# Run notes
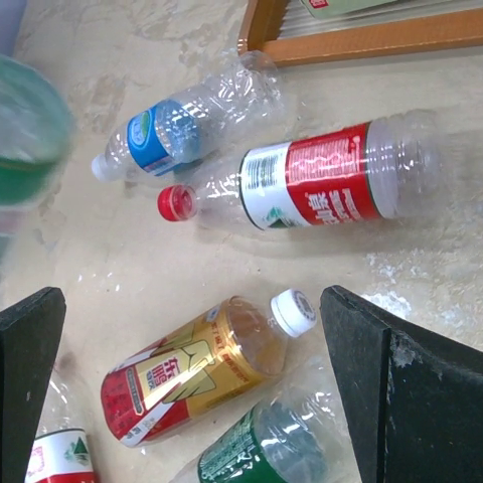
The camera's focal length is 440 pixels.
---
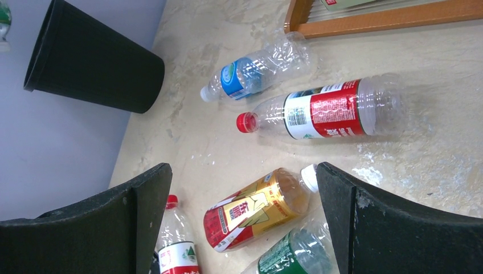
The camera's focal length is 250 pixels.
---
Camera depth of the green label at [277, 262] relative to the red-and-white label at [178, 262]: closer.
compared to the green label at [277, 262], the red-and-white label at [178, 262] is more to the left in this shot.
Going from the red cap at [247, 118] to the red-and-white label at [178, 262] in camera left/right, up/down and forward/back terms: 11.3 centimeters to the left, 23.3 centimeters down and 2.0 centimeters forward.
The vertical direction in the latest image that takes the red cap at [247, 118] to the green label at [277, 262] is down.
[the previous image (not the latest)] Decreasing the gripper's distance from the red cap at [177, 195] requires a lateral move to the left.
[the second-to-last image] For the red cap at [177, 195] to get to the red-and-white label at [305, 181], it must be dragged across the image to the right.
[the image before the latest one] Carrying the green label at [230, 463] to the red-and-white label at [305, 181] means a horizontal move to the right in the frame.
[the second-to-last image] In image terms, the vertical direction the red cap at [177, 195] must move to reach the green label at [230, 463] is down.
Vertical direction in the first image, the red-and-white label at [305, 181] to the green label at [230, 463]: down.
